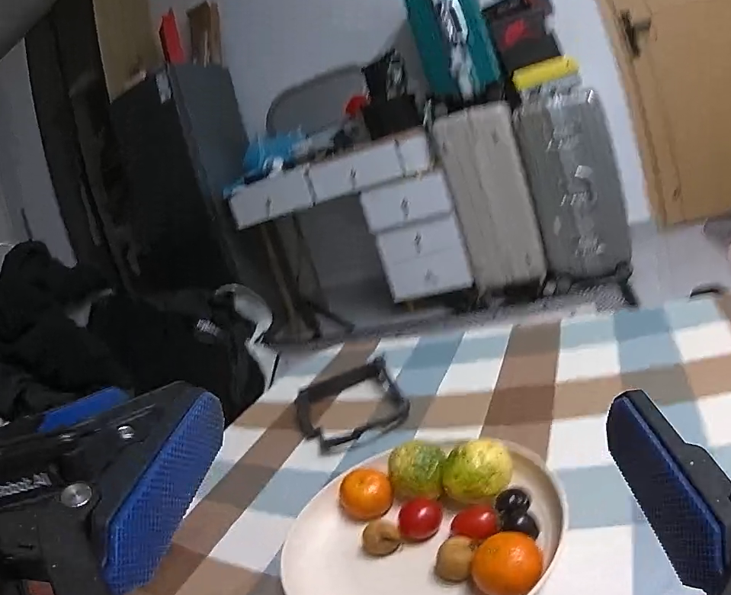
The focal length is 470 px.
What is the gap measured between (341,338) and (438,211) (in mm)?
703

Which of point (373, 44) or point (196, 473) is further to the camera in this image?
point (373, 44)

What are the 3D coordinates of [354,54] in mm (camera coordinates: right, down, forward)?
(-76, -1203, 2117)

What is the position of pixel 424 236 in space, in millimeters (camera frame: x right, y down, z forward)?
(236, -243, 1845)

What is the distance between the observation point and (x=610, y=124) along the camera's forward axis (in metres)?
1.846

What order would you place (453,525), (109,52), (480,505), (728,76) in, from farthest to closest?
1. (109,52)
2. (728,76)
3. (480,505)
4. (453,525)

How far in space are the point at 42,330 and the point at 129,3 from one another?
2.624 m

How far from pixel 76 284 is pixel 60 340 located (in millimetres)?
175

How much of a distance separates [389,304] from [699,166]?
167.1 cm

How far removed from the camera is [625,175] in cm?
191.1

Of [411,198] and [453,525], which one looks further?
[411,198]

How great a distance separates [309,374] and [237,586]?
36.9cm

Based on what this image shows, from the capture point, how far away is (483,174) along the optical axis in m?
1.661

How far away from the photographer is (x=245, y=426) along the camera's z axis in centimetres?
55.7

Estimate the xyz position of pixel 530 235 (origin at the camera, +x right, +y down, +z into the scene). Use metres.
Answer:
(0.624, -0.232, 1.688)

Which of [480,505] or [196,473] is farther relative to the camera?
[480,505]

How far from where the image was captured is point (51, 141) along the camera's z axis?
8.036 feet

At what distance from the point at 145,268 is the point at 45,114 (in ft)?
4.496

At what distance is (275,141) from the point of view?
2.198 meters

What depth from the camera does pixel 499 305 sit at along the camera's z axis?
181.3 cm

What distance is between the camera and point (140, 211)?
2267mm

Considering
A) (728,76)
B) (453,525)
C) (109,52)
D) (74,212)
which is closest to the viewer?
(453,525)

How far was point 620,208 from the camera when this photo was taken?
1.518 meters
